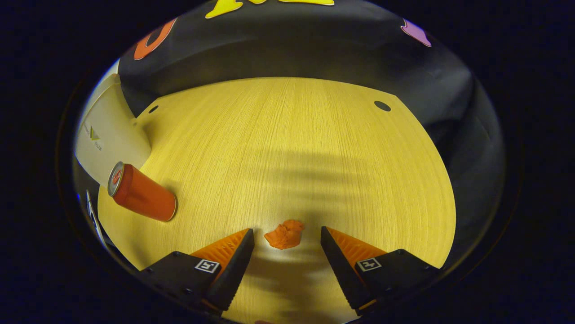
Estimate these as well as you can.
**How far from the camera would you say the spot at 373,199 is?**
It's 18.1 centimeters away.

**The spot at 400,158 and the spot at 336,197: which of them is farther from the lens?**
Probably the spot at 400,158.

**Is the spot at 201,186 set back farther from the camera than the spot at 365,112?**
no

**how far away is the spot at 303,144 from the camera in this shot**
23.6 centimeters.

**Estimate the distance between the camera and the spot at 293,132.**
Depth: 25.2 centimeters.

